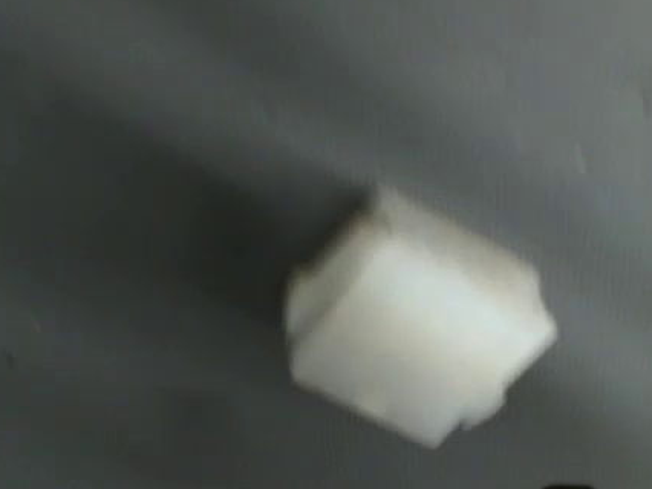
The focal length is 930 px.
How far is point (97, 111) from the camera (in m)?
0.110
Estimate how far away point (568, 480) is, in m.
0.143
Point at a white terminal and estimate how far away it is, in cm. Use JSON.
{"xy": [417, 318], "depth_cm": 11.1}
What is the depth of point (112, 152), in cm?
11.3
